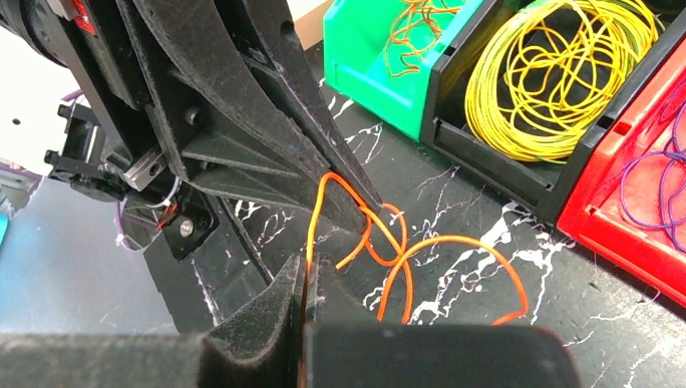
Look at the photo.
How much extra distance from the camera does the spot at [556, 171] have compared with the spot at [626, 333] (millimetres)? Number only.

43

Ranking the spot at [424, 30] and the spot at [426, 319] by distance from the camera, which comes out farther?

spot at [424, 30]

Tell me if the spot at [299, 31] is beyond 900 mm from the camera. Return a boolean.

False

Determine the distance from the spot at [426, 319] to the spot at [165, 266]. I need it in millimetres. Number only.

316

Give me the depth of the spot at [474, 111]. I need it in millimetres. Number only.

324

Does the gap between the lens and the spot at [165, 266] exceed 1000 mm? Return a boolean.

False

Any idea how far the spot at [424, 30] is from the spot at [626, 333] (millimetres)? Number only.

298

